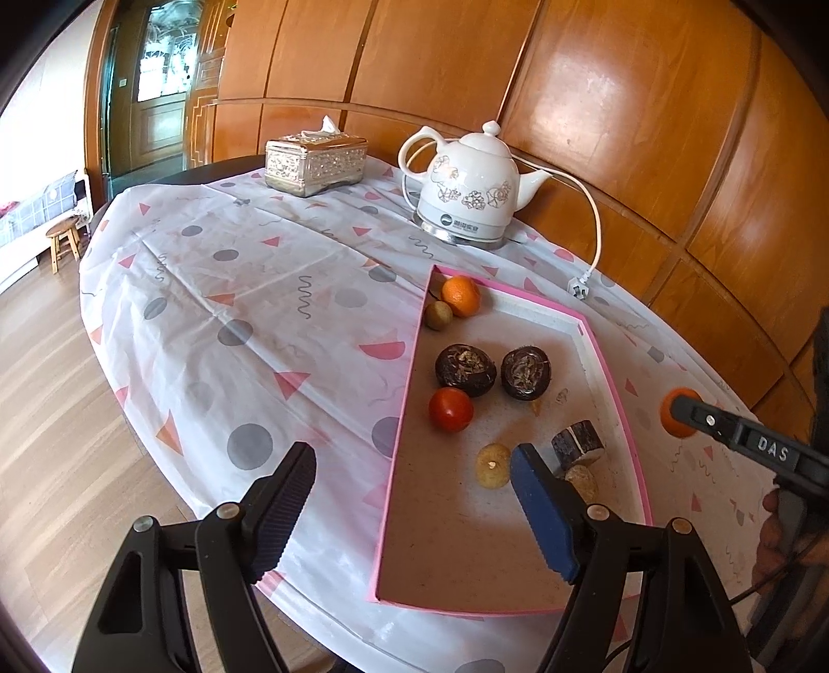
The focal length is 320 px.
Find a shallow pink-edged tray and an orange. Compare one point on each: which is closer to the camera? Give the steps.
Shallow pink-edged tray: at (456, 547), depth ~ 15.6 cm
Orange: at (461, 293), depth ~ 28.7 cm
Compare the depths: 15.6 < 28.7
Closer to the camera: shallow pink-edged tray
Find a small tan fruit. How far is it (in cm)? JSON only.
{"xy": [493, 458], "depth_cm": 17.9}
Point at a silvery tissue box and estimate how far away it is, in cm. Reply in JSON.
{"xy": [309, 162], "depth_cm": 42.7}
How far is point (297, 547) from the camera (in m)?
0.144
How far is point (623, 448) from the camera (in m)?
0.212
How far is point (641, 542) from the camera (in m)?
0.056
